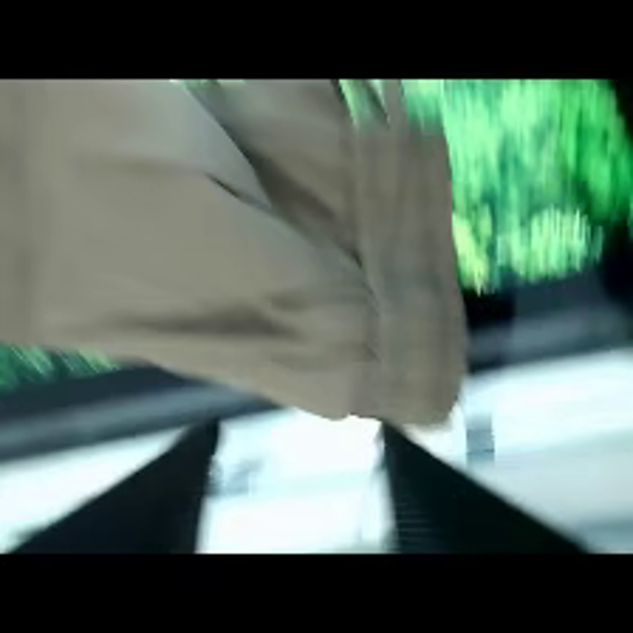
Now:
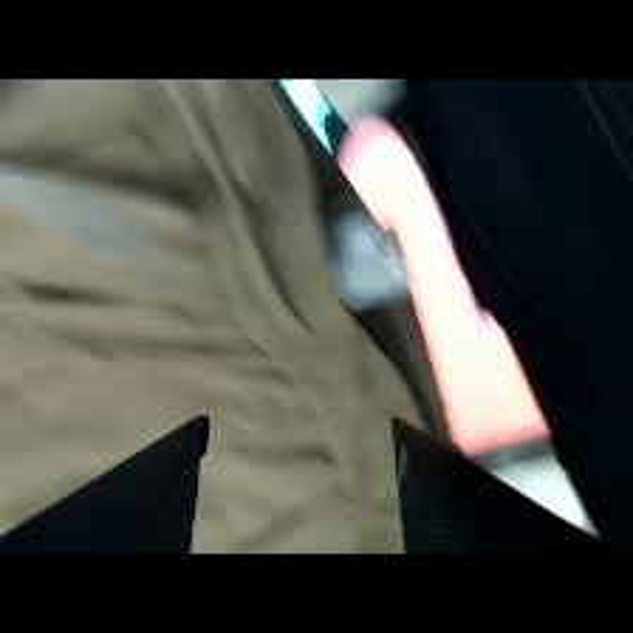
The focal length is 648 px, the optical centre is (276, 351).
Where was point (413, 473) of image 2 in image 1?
on the gripper
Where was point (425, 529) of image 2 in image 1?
on the gripper
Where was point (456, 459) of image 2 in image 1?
on the gripper
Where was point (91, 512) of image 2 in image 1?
on the gripper
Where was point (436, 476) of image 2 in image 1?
on the gripper
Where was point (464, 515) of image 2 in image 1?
on the gripper
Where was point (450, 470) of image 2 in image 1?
on the gripper
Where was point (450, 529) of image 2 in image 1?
on the gripper
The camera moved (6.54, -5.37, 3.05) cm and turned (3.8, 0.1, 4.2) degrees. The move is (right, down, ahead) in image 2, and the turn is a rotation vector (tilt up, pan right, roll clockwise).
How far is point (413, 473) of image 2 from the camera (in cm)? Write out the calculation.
In image 1: it moves with the camera, so can't triangulate
Depth ≈ 14.4 cm
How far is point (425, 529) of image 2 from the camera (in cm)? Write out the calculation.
In image 1: it moves with the camera, so can't triangulate
Depth ≈ 13.8 cm
